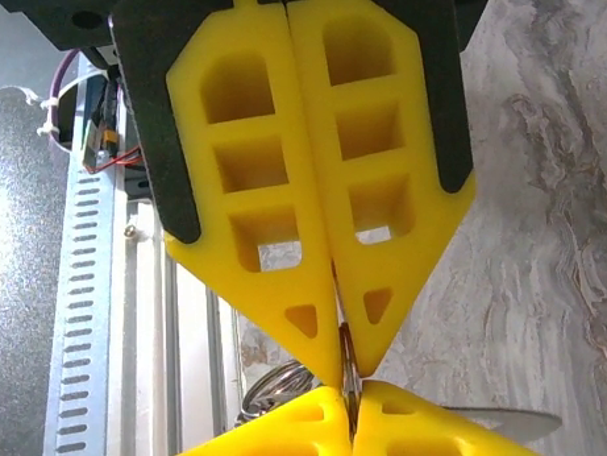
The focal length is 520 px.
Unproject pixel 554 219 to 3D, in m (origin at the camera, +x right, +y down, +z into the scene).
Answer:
(0.205, -0.007, 0.403)

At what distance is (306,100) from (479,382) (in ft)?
1.05

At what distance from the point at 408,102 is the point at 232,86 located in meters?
0.03

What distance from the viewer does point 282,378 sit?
0.35m

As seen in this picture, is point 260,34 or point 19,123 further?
point 19,123

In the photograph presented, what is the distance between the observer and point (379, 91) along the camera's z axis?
0.08 metres

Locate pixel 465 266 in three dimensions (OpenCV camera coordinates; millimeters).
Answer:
(125, 30, 389)

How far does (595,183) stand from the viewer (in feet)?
1.36

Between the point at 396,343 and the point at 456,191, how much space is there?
11.80 inches

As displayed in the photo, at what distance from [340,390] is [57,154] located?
17.29 inches

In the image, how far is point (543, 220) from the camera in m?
0.40

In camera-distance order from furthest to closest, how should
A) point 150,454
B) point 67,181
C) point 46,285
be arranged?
point 67,181 > point 46,285 > point 150,454

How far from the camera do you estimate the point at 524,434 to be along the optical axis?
13.07 inches

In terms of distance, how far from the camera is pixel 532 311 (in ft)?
1.21

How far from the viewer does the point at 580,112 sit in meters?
0.45

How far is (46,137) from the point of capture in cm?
46.7

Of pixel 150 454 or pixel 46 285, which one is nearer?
pixel 150 454

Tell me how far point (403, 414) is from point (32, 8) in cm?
9.8

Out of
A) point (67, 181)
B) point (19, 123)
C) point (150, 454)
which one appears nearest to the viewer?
point (150, 454)

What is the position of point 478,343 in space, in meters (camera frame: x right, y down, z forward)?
(0.126, 0.083, 0.361)

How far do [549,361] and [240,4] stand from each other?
35.4cm

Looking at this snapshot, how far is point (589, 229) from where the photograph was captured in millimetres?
397
